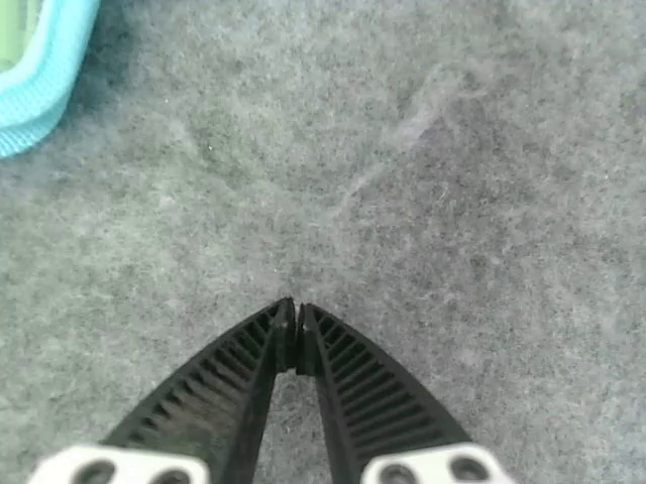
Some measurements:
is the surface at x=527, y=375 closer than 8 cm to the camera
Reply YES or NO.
NO
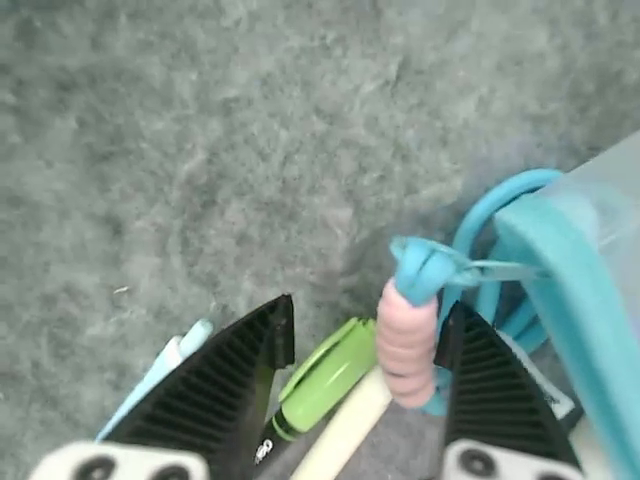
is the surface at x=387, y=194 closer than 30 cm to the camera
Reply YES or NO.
YES
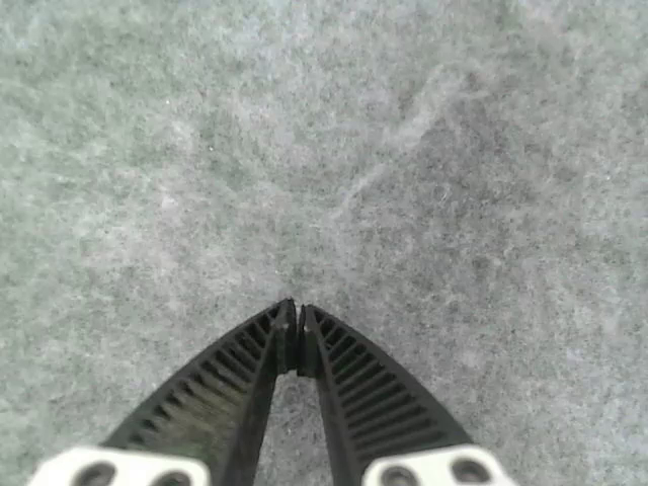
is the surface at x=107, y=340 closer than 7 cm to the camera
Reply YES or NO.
NO
